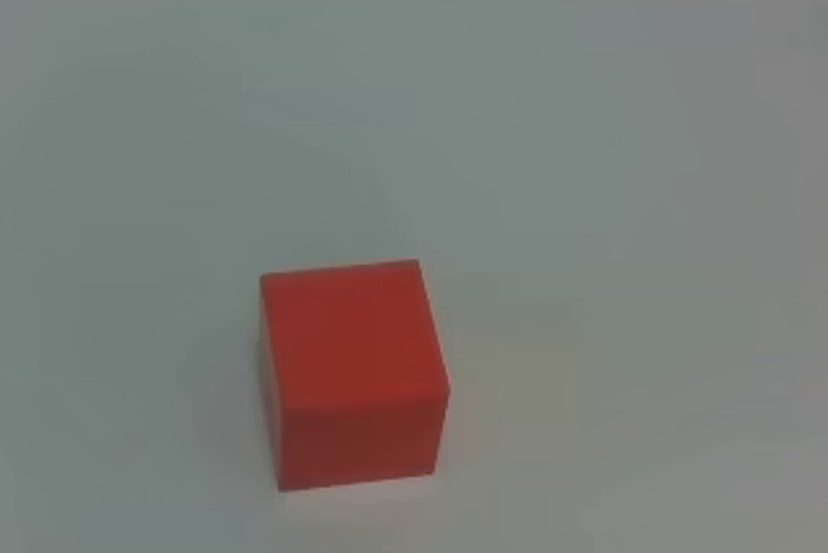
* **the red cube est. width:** 40 mm
